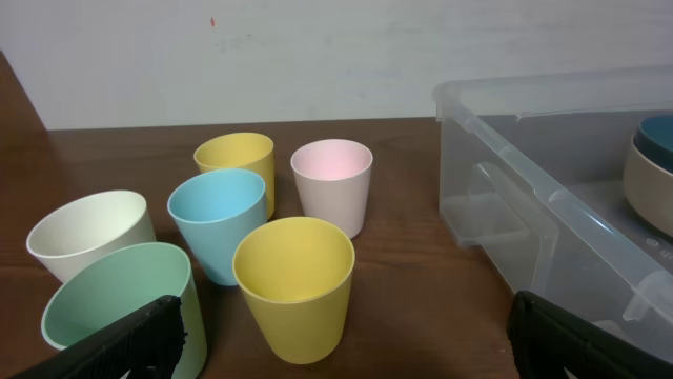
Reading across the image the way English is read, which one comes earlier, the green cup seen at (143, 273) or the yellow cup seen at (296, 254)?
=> the green cup
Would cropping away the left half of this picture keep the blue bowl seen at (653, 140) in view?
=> yes
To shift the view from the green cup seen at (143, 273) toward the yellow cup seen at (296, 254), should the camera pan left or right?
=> right
